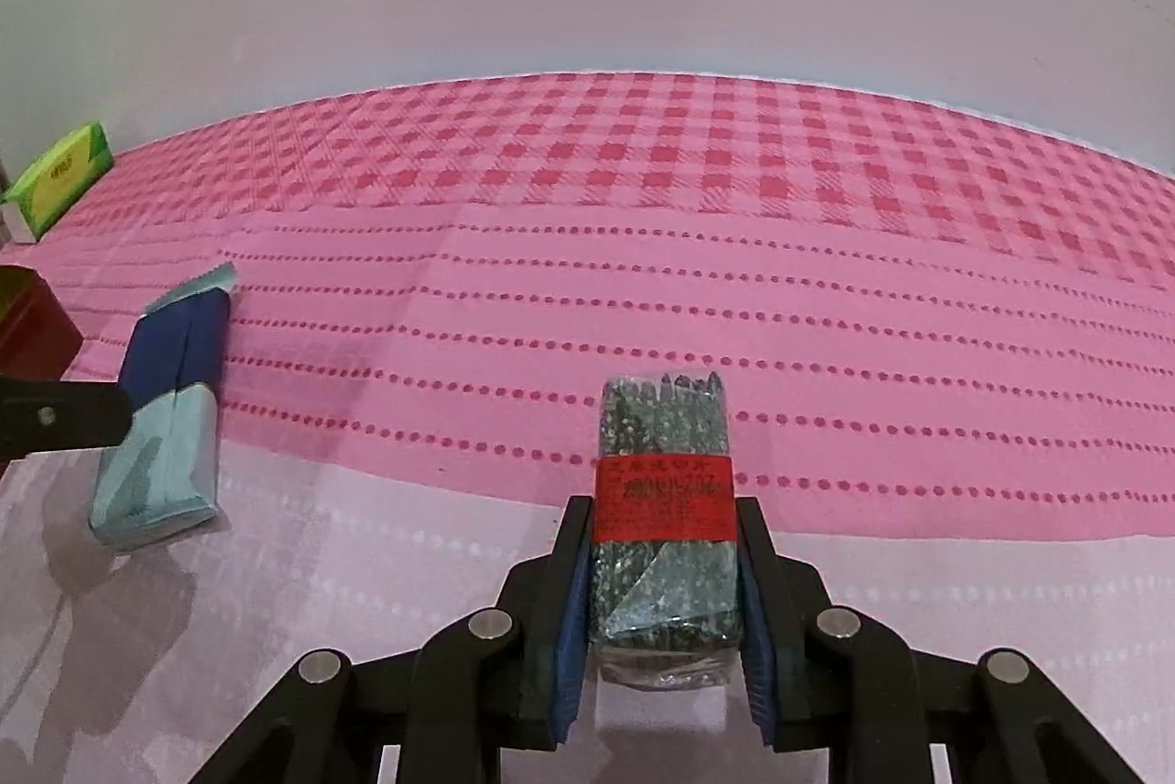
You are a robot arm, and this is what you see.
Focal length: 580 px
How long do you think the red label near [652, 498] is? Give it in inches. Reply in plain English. The span of the red label near [652, 498] along its longest direction is 1.0 inches.
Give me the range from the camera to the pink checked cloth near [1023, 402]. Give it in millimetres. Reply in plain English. The pink checked cloth near [1023, 402] is at a depth of 159 millimetres.
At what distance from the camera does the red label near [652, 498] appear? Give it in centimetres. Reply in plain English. Seen from the camera, the red label near [652, 498] lies at a depth of 10.2 centimetres.
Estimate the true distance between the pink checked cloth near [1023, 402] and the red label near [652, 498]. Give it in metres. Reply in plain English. The straight-line distance between the pink checked cloth near [1023, 402] and the red label near [652, 498] is 0.133 metres.
